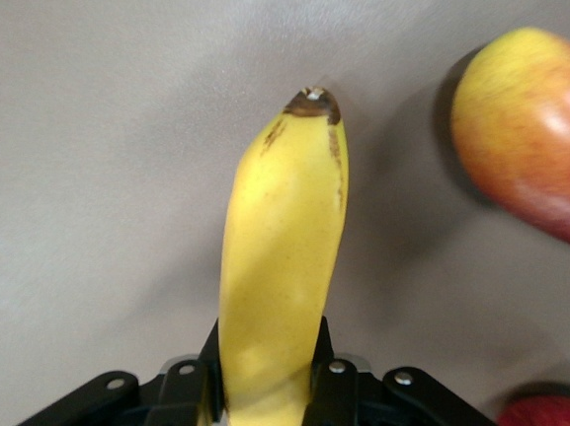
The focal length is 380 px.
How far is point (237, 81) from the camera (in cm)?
16.6
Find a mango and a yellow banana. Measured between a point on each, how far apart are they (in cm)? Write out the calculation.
Mango: at (540, 174), depth ≈ 12.8 cm
Yellow banana: at (281, 269), depth ≈ 10.8 cm
Offset across the image ≈ 9.1 cm
Depth offset = 12.8 - 10.8 = 2.0 cm
Straight-line distance = √(offset across the image² + depth offset²) = √(9.1² + 2.0²) = 9.3 cm
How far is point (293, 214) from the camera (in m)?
0.104
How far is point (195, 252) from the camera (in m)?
0.195
